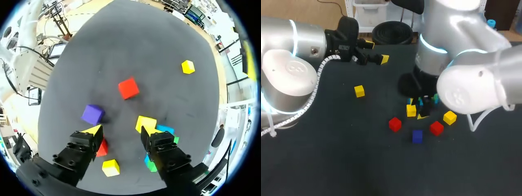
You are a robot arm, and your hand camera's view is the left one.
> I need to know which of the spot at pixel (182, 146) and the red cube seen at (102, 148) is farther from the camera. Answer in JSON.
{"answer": "spot at pixel (182, 146)"}
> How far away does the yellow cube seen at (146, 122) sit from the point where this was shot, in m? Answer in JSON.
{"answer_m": 0.150}
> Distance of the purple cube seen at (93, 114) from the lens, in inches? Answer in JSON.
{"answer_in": 5.7}
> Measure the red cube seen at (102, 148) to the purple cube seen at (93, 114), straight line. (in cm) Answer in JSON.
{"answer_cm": 6.6}
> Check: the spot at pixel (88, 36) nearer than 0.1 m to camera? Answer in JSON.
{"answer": false}
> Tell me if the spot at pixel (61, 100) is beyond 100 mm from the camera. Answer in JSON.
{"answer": true}
